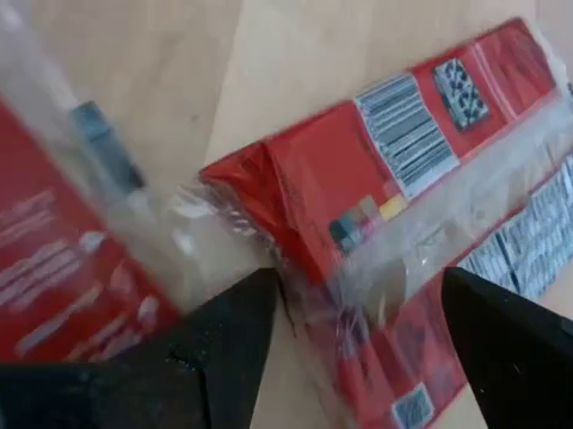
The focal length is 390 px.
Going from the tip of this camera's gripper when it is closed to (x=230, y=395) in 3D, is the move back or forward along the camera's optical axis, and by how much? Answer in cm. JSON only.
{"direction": "back", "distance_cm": 3.5}

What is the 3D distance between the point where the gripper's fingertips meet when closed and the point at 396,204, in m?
0.025

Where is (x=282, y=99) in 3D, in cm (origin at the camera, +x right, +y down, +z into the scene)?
(-0.1, -3.5, 11.7)

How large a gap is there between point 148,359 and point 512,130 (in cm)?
13.9

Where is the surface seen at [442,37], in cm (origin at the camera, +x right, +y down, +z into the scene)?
(6.2, -7.1, 14.9)

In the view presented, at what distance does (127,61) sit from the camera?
3.97 inches

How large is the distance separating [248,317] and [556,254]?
130 millimetres

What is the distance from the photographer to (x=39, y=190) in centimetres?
7.9

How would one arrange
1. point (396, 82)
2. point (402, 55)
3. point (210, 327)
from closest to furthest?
point (210, 327) < point (396, 82) < point (402, 55)

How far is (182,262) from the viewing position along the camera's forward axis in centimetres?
9.9

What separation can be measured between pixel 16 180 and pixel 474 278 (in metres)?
0.101

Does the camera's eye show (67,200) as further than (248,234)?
No

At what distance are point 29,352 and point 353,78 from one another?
0.372 ft

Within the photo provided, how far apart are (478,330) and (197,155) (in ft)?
0.266

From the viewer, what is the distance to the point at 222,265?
0.103 meters

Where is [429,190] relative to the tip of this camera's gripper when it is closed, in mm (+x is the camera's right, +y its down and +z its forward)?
(24, -27, 7)

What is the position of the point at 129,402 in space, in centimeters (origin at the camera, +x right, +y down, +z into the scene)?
(-1.6, 2.0, 4.2)

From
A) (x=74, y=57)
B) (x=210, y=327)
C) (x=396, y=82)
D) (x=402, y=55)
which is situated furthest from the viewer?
(x=402, y=55)

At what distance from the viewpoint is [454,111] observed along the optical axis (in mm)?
125

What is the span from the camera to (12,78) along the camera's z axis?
0.091 meters

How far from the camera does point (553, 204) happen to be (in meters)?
0.143

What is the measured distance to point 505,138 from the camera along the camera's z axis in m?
0.133

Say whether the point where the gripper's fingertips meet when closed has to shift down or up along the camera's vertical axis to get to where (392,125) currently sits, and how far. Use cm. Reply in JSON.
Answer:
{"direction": "up", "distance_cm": 4.5}

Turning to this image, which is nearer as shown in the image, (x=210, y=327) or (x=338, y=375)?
(x=210, y=327)

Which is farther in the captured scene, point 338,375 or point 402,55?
point 402,55

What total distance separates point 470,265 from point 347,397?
5.7 cm

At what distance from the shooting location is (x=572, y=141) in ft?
0.504
